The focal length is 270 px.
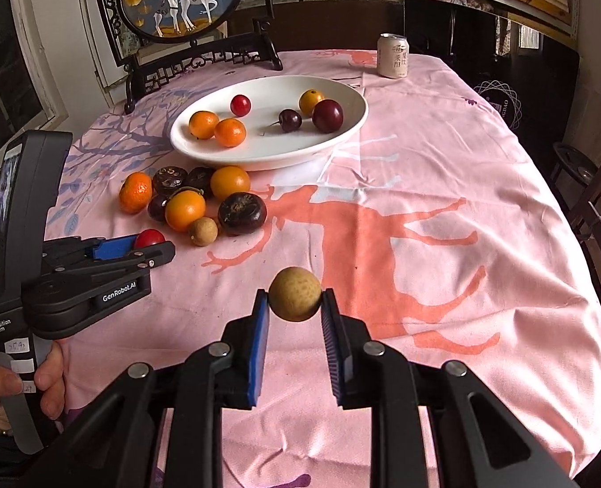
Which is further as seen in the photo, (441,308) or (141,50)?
(141,50)

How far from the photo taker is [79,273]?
112 mm

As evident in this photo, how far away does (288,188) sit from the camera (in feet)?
0.839

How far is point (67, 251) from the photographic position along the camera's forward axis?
154 millimetres

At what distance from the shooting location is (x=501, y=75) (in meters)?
1.478

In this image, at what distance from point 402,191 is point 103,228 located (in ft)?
1.055

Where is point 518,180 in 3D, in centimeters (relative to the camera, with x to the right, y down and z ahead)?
(24.5, -6.7, 22.8)

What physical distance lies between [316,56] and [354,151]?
474mm

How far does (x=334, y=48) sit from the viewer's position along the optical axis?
99.8 cm

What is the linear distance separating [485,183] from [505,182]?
2.9 centimetres

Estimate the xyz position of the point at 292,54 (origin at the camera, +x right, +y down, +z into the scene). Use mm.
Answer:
(-20, -512, 611)

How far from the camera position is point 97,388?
0.463 feet

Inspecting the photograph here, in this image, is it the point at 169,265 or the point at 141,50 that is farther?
the point at 141,50

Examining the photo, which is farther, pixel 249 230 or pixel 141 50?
pixel 141 50

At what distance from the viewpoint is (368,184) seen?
25.2 cm

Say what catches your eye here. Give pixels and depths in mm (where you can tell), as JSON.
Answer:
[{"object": "longan", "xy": [295, 299], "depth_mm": 113}, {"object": "desk", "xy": [456, 214], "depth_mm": 216}, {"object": "plate", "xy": [345, 126]}]

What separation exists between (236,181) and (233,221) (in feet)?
0.145

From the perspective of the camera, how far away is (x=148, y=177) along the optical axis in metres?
0.255
